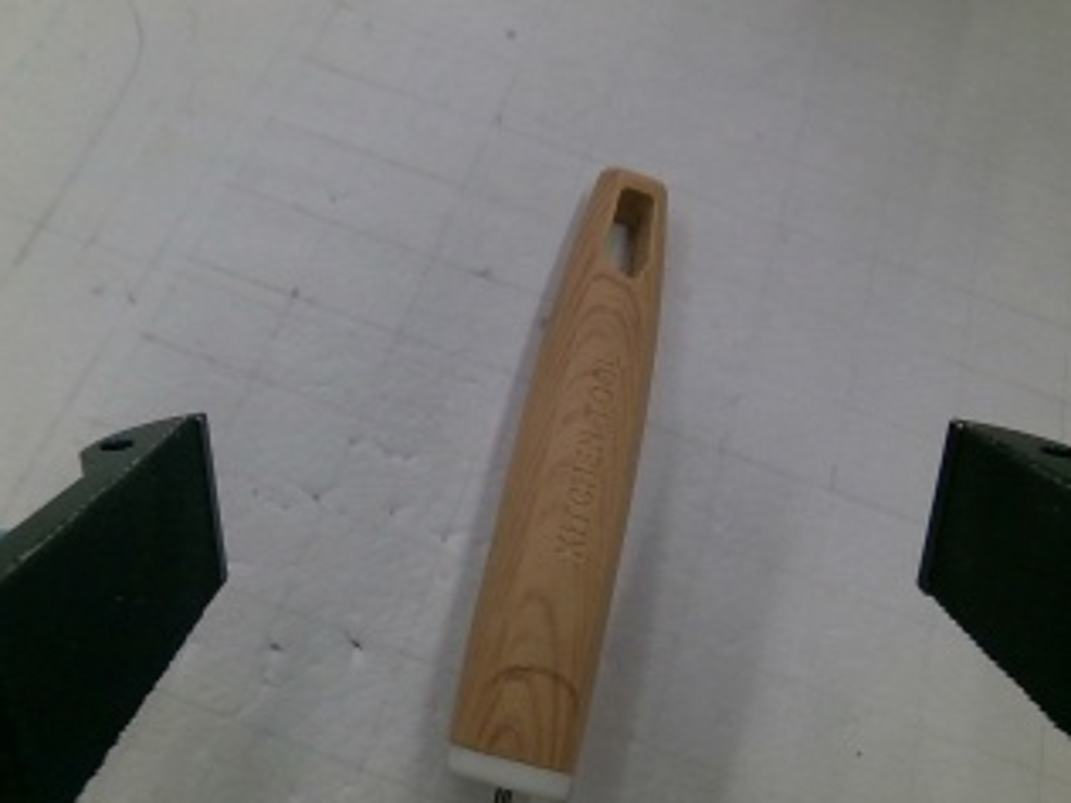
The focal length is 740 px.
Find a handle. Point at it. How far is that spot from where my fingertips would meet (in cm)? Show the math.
Where the fingertips would meet: at (561, 455), depth ≈ 11.4 cm
Handle: at (577, 492), depth ≈ 12.7 cm
Ahead = object depth − fingertip depth = 12.7 − 11.4 = 1.3 cm
Right of the fingertips ≈ 0.4 cm
Down from the fingertips ≈ 0.7 cm
Distance = √(ahead² + right² + down²) = √(1.3² + 0.4² + 0.7²) = 1.5 cm
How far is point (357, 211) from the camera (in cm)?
16.3
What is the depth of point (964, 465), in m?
0.088
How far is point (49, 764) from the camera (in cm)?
6.2
